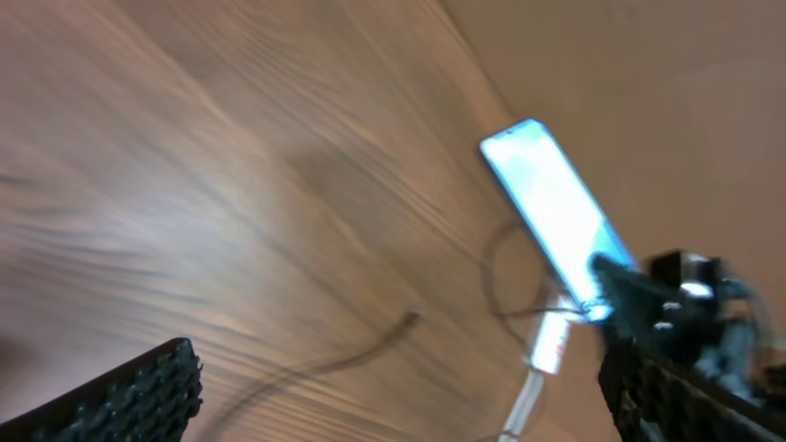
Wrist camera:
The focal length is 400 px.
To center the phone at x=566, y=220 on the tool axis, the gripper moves 0.131 m to the right and 0.059 m down.
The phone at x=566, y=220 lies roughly 0.247 m from the fingertips.
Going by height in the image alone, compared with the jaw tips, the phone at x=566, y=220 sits higher.
